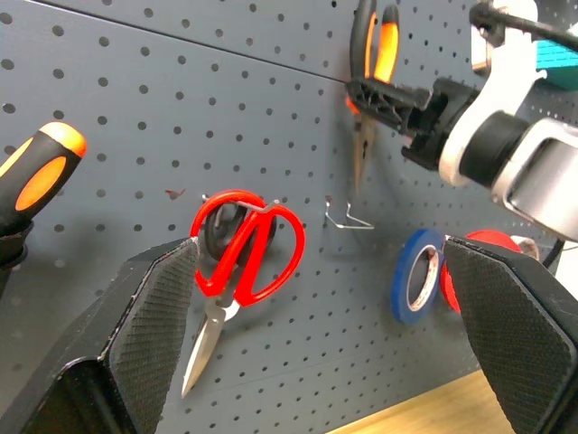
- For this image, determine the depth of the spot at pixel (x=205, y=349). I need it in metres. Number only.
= 0.276
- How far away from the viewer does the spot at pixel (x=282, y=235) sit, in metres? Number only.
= 0.313
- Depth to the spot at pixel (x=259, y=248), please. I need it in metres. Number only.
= 0.268
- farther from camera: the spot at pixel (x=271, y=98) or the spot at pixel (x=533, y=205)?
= spot at pixel (x=271, y=98)
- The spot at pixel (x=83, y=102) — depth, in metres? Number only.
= 0.216
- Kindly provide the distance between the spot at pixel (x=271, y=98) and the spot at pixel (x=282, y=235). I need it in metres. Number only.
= 0.115
